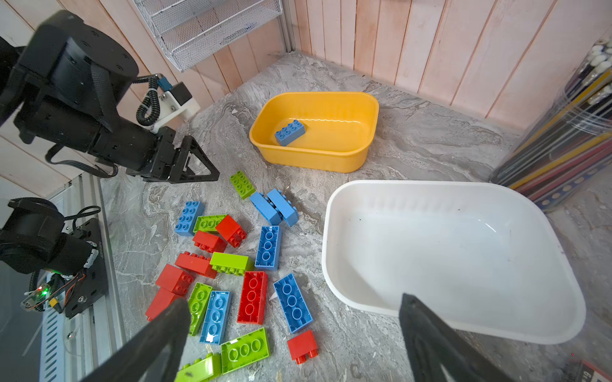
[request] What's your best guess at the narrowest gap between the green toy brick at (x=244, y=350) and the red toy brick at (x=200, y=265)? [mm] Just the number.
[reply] 92
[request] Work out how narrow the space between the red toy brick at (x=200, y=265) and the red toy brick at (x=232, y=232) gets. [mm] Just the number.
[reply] 39
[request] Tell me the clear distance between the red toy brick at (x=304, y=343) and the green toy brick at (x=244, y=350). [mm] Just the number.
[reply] 32
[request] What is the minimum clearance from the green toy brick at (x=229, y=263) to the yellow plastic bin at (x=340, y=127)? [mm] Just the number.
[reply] 179
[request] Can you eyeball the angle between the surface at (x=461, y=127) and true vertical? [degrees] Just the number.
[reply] 90
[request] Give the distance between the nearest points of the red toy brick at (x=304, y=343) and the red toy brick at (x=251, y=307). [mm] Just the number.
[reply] 46
